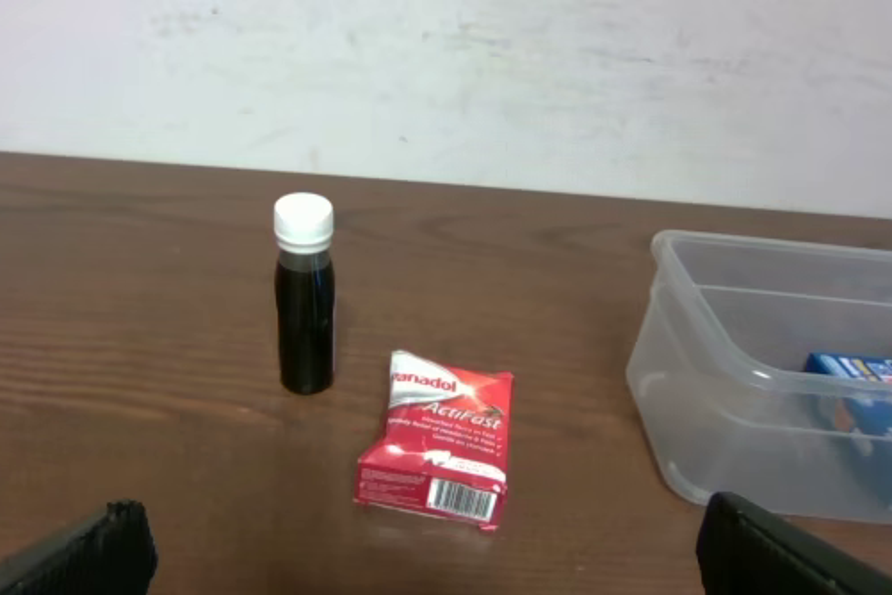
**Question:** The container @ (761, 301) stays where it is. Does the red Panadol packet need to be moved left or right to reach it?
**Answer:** Right.

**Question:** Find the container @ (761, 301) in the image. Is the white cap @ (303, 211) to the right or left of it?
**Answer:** Left.

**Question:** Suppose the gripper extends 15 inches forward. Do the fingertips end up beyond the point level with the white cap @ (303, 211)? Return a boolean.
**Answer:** True

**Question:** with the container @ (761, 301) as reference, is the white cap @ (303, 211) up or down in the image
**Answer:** Up.

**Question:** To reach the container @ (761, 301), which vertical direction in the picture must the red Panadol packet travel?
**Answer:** Up.

